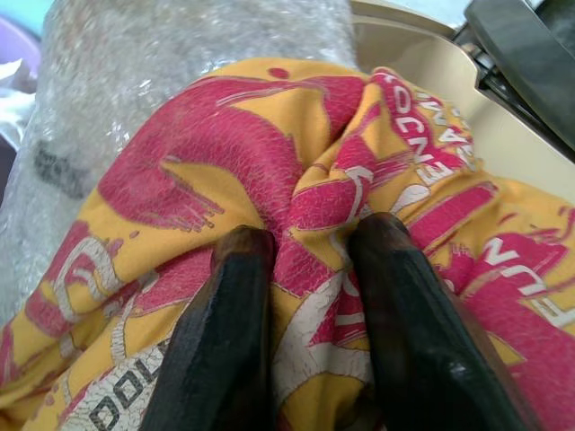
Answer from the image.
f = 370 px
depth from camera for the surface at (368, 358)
The camera is 0.077 metres from the surface at (368, 358).
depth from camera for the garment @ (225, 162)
The camera is 0.100 metres from the garment @ (225, 162).
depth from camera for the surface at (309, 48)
The camera is 0.164 metres from the surface at (309, 48).
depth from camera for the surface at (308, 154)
The camera is 0.097 metres from the surface at (308, 154).
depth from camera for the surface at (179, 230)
The camera is 0.100 metres from the surface at (179, 230).
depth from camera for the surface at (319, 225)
The camera is 0.079 metres from the surface at (319, 225).
